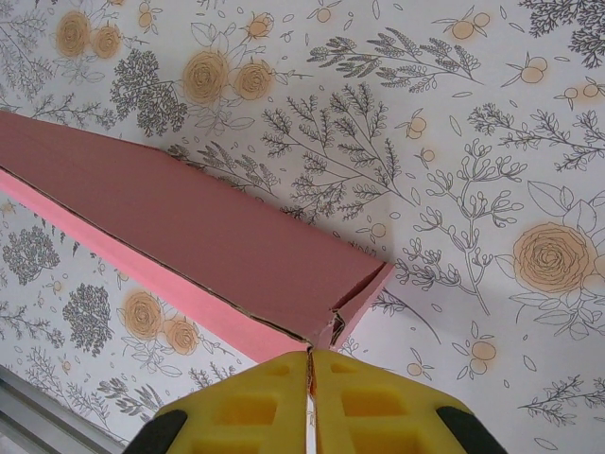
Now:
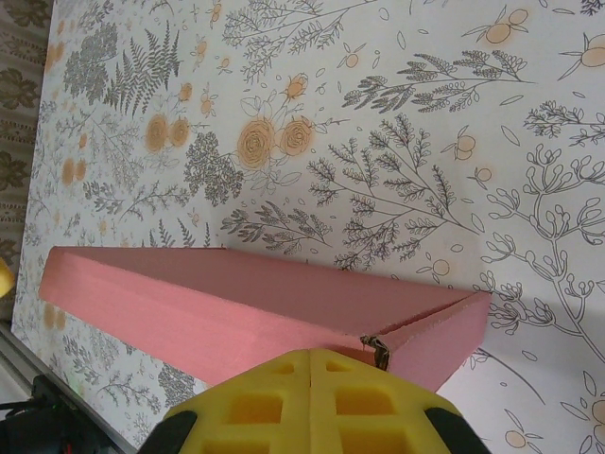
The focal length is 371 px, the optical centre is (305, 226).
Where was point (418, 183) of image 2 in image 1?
[370, 151]
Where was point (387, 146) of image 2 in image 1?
[346, 111]
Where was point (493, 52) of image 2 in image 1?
[456, 46]
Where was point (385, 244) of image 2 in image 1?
[331, 203]
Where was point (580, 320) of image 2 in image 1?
[478, 283]
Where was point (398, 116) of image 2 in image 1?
[361, 85]
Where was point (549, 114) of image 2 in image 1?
[488, 115]
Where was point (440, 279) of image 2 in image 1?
[376, 240]
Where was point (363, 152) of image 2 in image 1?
[322, 112]
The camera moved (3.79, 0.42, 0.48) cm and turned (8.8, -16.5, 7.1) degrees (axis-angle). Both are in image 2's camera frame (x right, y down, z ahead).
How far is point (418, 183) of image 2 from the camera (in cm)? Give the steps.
Same point in image 1: (370, 151)
Lens distortion: small
Without the rotation = (370, 151) rotated by (-8.8, 16.5, -7.1) degrees = (479, 190)
Disparity in x = 479 - 418 = 61 px
Pixels from centre = 479 - 305 = 174 px
Depth = (focal length × move right - pixels from centre × move ahead) / disparity = (371 × 3.79 - 174 × 0.48) / 61 = (1406.09 - 83.52) / 61 = 1322.57 / 61 = 21.7 cm
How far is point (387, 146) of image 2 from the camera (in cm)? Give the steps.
Same point in image 1: (346, 111)
Lens distortion: small
Without the rotation = (346, 111) rotated by (-8.8, 16.5, -7.1) degrees = (445, 154)
Disparity in x = 445 - 387 = 58 px
Pixels from centre = 445 - 305 = 140 px
Depth = (focal length × move right - pixels from centre × move ahead) / disparity = (371 × 3.79 - 140 × 0.48) / 58 = (1406.09 - 67.2) / 58 = 1338.89 / 58 = 23.1 cm
